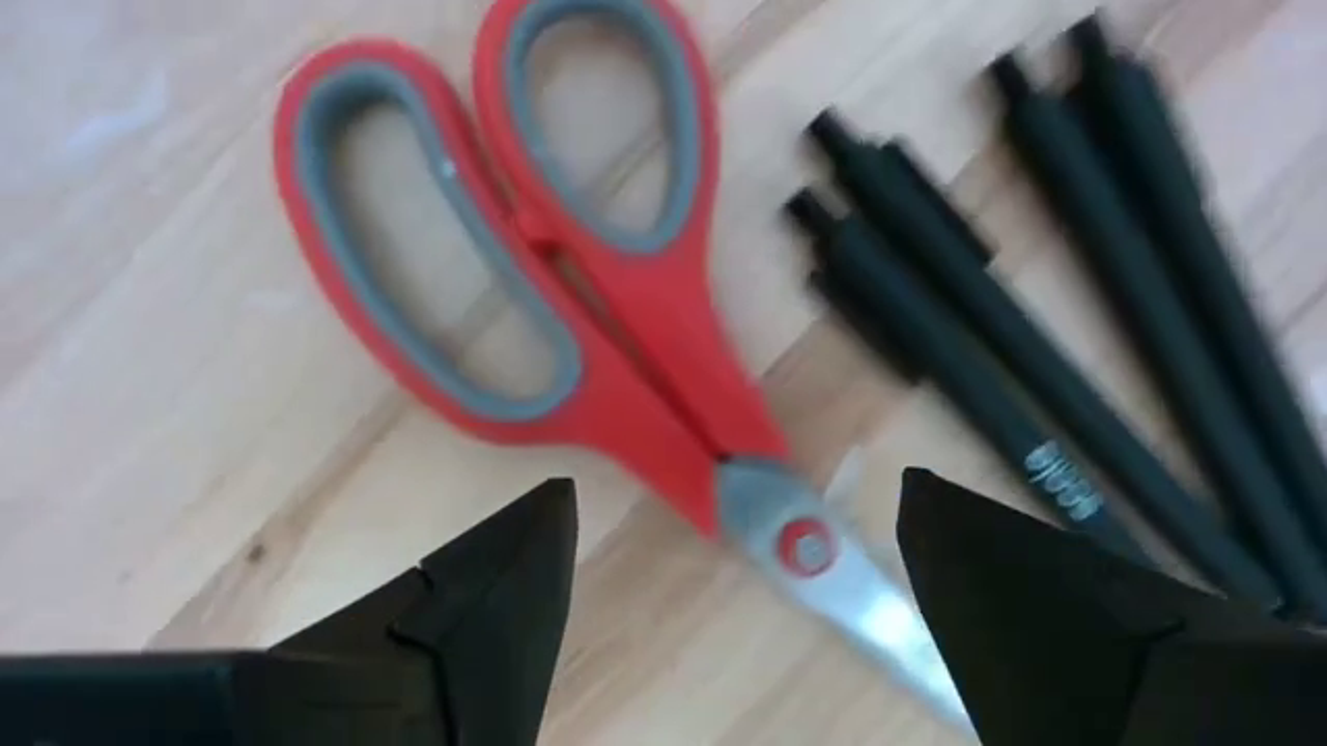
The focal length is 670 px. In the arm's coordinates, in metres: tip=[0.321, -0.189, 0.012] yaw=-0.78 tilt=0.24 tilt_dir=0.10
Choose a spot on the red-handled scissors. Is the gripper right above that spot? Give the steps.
Red-handled scissors: at (660, 405)
Where the gripper would land: (721, 483)
Offset right in the image ≈ -0.011 m
Offset up in the image ≈ 0.013 m
Image right, in the arm's axes = (cos(yaw), sin(yaw)) = (cos(-0.78), sin(-0.78)) = (0.711, -0.703)
Image up, in the arm's axes = (-sin(yaw), cos(yaw)) = (0.703, 0.711)
Move = offset right × image right + offset up × image up = -0.011 × (0.711, -0.703) + 0.013 × (0.703, 0.711) = (0.001, 0.017) m
Target = tip + move = (0.321, -0.189) + (0.001, 0.017) = (0.322, -0.172) m
Length of the move = √(0.001² + 0.017²) = 0.017 m
Lined up (within 0.02 m)? 0.017 < 0.02, so yes
